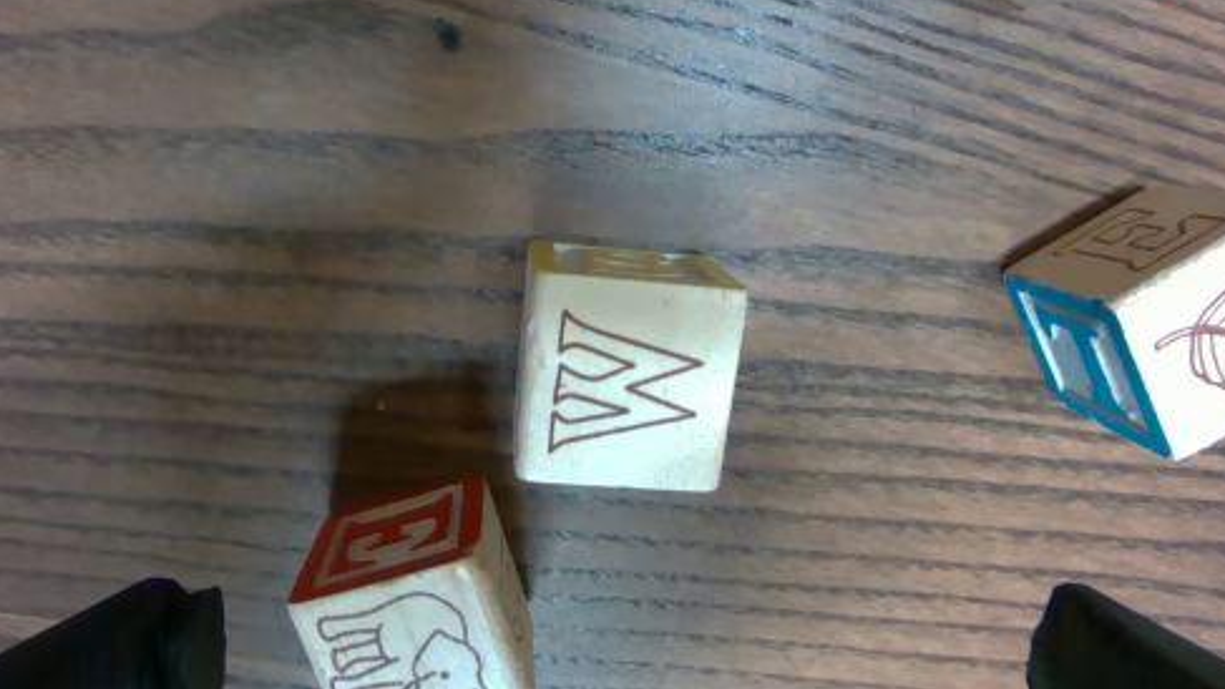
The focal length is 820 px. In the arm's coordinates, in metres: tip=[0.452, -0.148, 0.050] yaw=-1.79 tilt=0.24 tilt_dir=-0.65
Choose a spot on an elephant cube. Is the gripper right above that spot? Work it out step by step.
Elephant cube: at (413, 627)
Going straight down, the gripper lands at: (561, 456)
Error right in the image ≈ -0.023 m
Error up in the image ≈ -0.014 m
Image right, in the arm's axes = (cos(yaw), sin(yaw)) = (cos(-1.79), sin(-1.79)) = (-0.217, -0.976)
Image up, in the arm's axes = (-sin(yaw), cos(yaw)) = (0.976, -0.217)
Move = error right · image right + error up · image up = -0.023 · (-0.217, -0.976) + (-0.014) · (0.976, -0.217) = (-0.009, 0.025) m
Goal = tip + move = (0.452, -0.148) + (-0.009, 0.025) = (0.443, -0.123) m
Distance to move = √((-0.009)² + 0.025²) = 0.027 m
Lined up (within 0.02 m)? 0.027 ≥ 0.02, so no
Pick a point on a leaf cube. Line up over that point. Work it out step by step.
Leaf cube: at (1173, 320)
Going straight down, the gripper lands at: (561, 456)
Error right in the image ≈ 0.087 m
Error up in the image ≈ 0.032 m
Image right, in the arm's axes = (cos(yaw), sin(yaw)) = (cos(-1.79), sin(-1.79)) = (-0.217, -0.976)
Image up, in the arm's axes = (-sin(yaw), cos(yaw)) = (0.976, -0.217)
Move = error right · image right + error up · image up = 0.087 · (-0.217, -0.976) + 0.032 · (0.976, -0.217) = (0.012, -0.092) m
Goal = tip + move = (0.452, -0.148) + (0.012, -0.092) = (0.464, -0.240) m
Distance to move = √(0.012² + (-0.092)²) = 0.093 m
Lined up before the move (within 0.02 m)? 0.093 ≥ 0.02, so no
